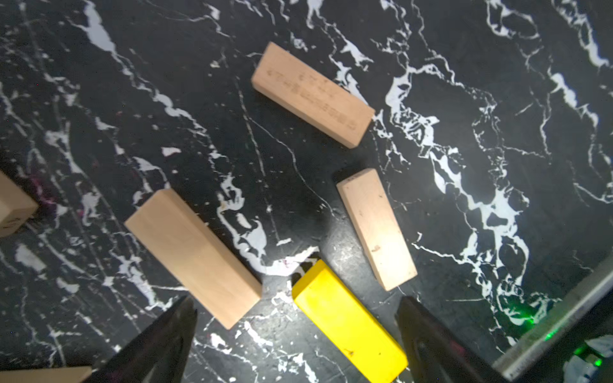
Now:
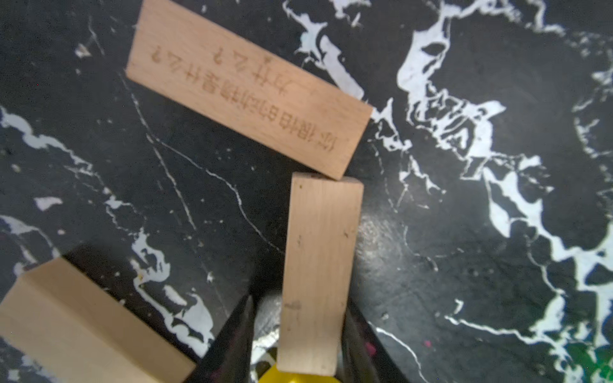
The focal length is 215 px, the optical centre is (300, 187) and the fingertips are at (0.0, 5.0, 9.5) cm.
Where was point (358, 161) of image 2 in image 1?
[364, 141]
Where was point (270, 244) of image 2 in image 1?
[310, 188]
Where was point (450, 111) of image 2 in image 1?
[412, 119]
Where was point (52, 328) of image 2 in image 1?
[169, 230]
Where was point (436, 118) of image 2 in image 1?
[405, 122]
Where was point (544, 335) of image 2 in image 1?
[468, 258]
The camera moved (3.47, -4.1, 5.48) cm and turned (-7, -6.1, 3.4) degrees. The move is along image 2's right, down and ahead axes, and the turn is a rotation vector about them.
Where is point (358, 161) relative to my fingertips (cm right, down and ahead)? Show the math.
Same point in image 1: (364, 141)
Lens distortion: small
With the camera's turn undone = (364, 141) rotated by (7, 6.1, -3.4) degrees = (389, 105)
Disparity in y = 105 − 161 = -56 px
Pixels from centre = 105 − 187 = -82 px
Depth = (focal length × move down − pixels from centre × move ahead) ÷ disparity = (215 × (-4.1) − (-82) × 5.48) ÷ (-56) = (-881.5 − (-449.36)) ÷ (-56) = -432.14 ÷ (-56) = 7.7 cm
Right of the camera = (x − centre x) × depth ÷ focal length = (358 − 300) × 7.7 ÷ 215 = 2.1 cm
Down from the camera = (y − centre y) × depth ÷ focal length = (161 − 187) × 7.7 ÷ 215 = -0.9 cm
Offset = (right, down, depth) − fingertips = (2.1, -0.9, 7.7) − (0.0, 5.0, 9.5) = (2.1, -5.9, -1.8) cm
If I closed now, would that point be between the fingertips? no
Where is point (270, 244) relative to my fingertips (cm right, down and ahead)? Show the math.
Same point in image 1: (310, 188)
Lens distortion: small
With the camera's turn undone = (310, 188) rotated by (7, 6.1, -3.4) degrees = (333, 160)
Disparity in y = 160 − 244 = -84 px
Pixels from centre = 160 − 187 = -27 px
Depth = (focal length × move down − pixels from centre × move ahead) ÷ disparity = (215 × (-4.1) − (-27) × 5.48) ÷ (-84) = (-881.5 − (-147.96)) ÷ (-84) = -733.54 ÷ (-84) = 8.7 cm
Right of the camera ≈ -1.2 cm
Down from the camera ≈ 2.1 cm
Offset = (right, down, depth) − fingertips = (-1.2, 2.1, 8.7) − (0.0, 5.0, 9.5) = (-1.2, -2.9, -0.8) cm
If I closed now, would that point be between the fingertips? no
